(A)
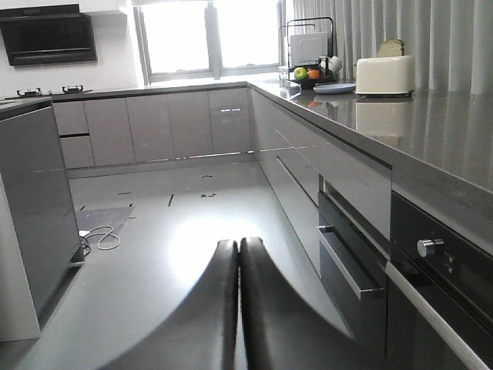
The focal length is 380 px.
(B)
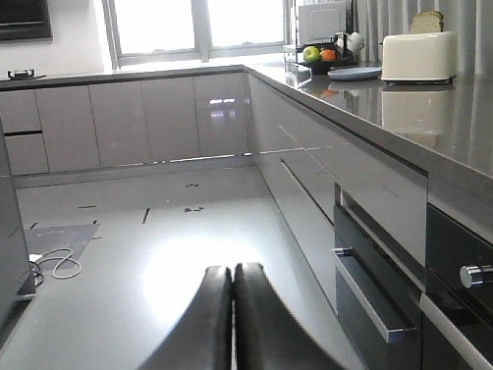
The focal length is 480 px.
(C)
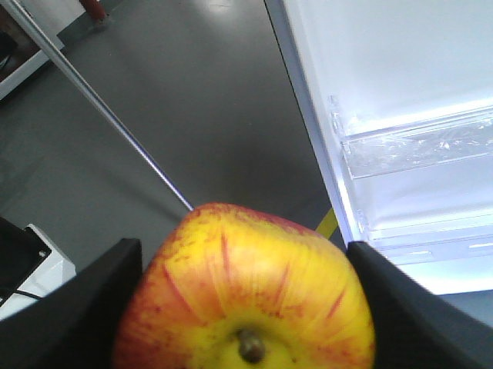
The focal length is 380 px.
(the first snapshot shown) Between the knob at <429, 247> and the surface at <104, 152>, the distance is 3.6 meters.
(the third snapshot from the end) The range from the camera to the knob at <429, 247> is 0.6 meters.
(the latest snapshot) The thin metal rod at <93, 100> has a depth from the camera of 0.8 meters.
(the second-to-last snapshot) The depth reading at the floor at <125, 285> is 2.2 meters.
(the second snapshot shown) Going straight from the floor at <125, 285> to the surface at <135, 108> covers 1.9 meters.
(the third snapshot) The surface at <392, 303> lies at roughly 0.1 meters from the camera.
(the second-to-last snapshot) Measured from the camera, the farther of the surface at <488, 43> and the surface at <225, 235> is the surface at <225, 235>.
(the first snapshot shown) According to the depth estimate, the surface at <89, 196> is 3.3 meters from the camera.
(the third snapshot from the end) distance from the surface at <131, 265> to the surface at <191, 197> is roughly 0.7 meters
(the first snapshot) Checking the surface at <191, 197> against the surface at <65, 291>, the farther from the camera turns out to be the surface at <191, 197>.
